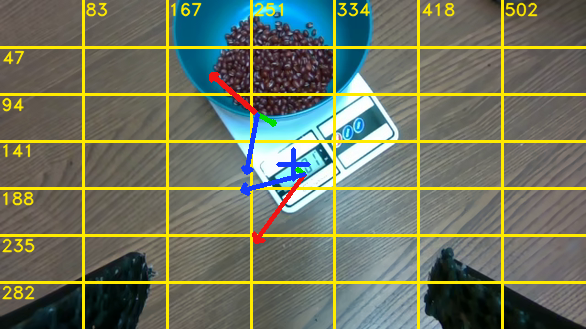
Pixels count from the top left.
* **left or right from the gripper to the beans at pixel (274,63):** Left
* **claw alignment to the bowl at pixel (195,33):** 92mm left, 62mm up
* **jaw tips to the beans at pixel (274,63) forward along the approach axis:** 238mm
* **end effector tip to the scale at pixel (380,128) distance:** 255mm
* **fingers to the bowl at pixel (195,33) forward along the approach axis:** 230mm
